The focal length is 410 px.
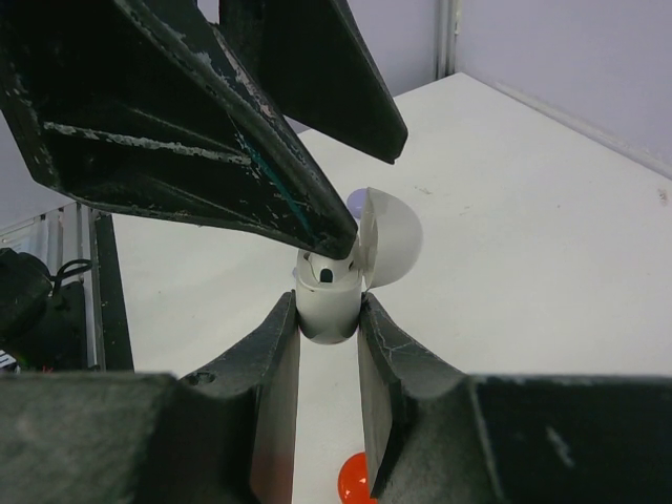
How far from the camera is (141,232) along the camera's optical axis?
2.019ft

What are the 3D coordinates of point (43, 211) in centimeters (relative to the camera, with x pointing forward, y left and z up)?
(68.7, 49.5, 7.1)

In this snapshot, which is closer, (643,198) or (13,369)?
(13,369)

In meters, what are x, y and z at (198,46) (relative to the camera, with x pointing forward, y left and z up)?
(0.080, 0.027, 0.041)

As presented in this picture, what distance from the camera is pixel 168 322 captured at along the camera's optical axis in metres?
0.491

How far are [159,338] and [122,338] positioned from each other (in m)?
0.051

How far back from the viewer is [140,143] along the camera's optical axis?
0.325 ft

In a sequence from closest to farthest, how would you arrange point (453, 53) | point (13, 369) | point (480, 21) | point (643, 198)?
1. point (13, 369)
2. point (643, 198)
3. point (480, 21)
4. point (453, 53)

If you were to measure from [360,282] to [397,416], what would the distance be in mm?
60

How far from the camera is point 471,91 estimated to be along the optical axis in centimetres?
75.0

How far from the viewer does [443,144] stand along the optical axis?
652mm

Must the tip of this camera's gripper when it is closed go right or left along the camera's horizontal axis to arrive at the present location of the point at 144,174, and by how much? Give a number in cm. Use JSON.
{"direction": "left", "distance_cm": 5.0}

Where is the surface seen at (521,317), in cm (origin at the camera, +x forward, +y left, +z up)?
(42.6, -19.4, -6.7)

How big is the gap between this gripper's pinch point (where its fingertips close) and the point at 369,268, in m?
0.033

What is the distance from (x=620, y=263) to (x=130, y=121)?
512mm

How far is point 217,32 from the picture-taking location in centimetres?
8.4

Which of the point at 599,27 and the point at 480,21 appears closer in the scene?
the point at 599,27

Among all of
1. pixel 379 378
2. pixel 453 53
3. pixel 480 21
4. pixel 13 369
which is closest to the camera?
pixel 379 378

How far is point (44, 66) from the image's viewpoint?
3.41 inches

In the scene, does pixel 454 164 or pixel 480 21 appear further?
pixel 480 21

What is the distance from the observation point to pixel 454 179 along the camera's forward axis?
1.940 feet

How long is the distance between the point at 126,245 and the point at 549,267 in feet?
1.868

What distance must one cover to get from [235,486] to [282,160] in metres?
0.067

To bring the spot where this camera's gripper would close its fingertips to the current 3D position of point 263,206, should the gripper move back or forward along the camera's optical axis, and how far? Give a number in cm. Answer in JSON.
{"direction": "back", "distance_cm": 4.1}

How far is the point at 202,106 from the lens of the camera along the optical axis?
9.2 cm

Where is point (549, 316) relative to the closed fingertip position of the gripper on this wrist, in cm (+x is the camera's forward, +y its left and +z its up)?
(27.3, -22.4, -4.9)

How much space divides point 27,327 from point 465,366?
44.5 cm
